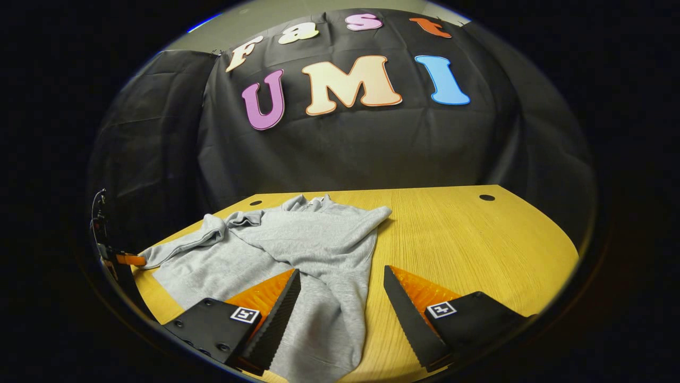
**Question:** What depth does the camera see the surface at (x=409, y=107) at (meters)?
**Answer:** 0.507 m

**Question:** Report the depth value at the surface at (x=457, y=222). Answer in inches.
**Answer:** 12.1 in

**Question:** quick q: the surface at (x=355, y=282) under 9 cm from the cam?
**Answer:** nope

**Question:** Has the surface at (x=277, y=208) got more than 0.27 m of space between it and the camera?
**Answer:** yep

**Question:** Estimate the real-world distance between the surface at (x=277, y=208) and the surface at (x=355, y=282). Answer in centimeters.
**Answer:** 40.6 cm

